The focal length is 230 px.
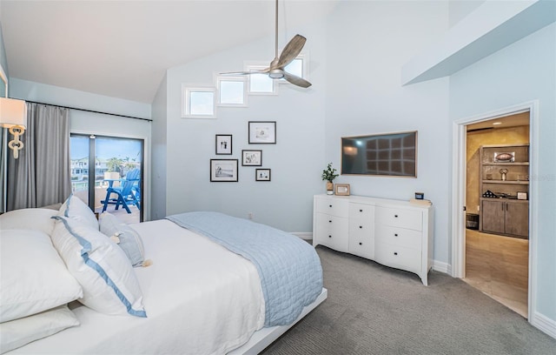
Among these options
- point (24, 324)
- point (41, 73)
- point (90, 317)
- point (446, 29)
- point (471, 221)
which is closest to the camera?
point (24, 324)

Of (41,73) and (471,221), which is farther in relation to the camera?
(471,221)

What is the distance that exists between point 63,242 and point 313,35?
4.50 m

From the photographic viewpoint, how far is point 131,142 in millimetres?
4652

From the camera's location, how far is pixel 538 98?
6.33 ft

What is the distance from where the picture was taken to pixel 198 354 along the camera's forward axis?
3.84 feet

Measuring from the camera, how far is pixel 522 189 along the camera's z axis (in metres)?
4.57

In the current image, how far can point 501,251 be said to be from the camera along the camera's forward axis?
360 centimetres

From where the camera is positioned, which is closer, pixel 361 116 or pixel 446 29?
pixel 446 29

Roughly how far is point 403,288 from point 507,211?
3760 mm

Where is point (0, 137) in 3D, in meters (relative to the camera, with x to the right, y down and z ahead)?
(-2.95, -0.43, 2.45)

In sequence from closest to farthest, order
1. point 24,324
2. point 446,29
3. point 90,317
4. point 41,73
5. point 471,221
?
point 24,324 → point 90,317 → point 446,29 → point 41,73 → point 471,221

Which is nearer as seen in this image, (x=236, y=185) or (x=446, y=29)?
(x=446, y=29)

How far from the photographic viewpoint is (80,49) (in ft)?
10.5

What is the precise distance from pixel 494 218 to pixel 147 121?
7358 mm

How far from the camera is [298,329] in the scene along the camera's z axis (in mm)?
1850

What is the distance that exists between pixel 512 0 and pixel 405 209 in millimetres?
2049

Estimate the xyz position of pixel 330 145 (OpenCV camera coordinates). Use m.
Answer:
(0.94, -0.57, 4.13)

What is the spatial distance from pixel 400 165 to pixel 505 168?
3.30 meters

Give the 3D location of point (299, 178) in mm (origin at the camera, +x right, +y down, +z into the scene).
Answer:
(394, 24, 4266)

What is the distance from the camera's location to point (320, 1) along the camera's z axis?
3.73 metres

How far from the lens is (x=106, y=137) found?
4.30 metres

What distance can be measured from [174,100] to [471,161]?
624 centimetres
